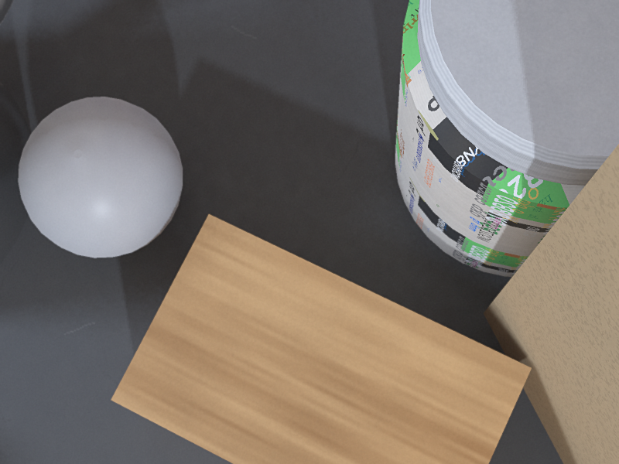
### Check if the surface at x=436, y=402 is closer to camera than the surface at x=352, y=232.
yes

### The block near x=310, y=366 — depth? Roughly is fine.
approx. 0.24 m

### Compare the depth of the ball near x=100, y=177 and the surface at x=312, y=230. Which is farther?
the surface at x=312, y=230

### What's the as-the-crow-flies distance from the block near x=310, y=366 to the ball near x=100, y=177? Roughly is fine.
approx. 0.07 m

### how much farther is the surface at x=375, y=411 compared to the surface at x=586, y=69
Roughly is fine.
approx. 0.06 m

### how far is it the surface at x=352, y=232 to the surface at x=438, y=306
Roughly is fine.
approx. 0.03 m

